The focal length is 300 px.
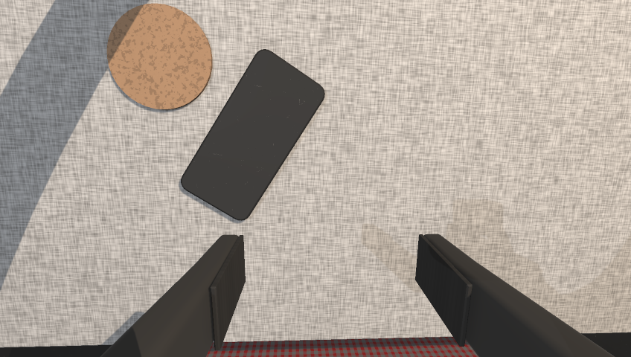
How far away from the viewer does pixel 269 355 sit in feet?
2.283

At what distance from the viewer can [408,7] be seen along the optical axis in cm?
28.1

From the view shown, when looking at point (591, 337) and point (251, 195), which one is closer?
point (251, 195)

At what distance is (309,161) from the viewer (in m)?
0.298

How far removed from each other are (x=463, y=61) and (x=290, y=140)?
0.187 m

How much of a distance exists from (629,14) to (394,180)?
0.284 m

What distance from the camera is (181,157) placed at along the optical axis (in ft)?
0.948

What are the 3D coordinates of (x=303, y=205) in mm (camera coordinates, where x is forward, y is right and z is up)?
(304, -13, -28)

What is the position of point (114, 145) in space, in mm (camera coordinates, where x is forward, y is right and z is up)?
(283, -192, 32)

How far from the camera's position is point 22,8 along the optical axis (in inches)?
10.26

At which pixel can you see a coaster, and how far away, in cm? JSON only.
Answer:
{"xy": [159, 56], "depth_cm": 27.0}

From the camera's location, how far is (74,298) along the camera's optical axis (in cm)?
30.3

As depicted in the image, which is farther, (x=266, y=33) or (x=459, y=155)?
(x=459, y=155)

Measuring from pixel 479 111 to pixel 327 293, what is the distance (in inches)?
9.68

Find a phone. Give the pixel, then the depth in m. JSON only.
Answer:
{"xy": [253, 135], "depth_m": 0.282}

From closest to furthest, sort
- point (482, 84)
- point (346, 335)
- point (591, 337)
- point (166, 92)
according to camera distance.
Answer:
1. point (166, 92)
2. point (482, 84)
3. point (346, 335)
4. point (591, 337)

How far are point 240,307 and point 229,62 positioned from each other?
0.249 m

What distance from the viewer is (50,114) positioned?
0.275m

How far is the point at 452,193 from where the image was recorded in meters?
0.313
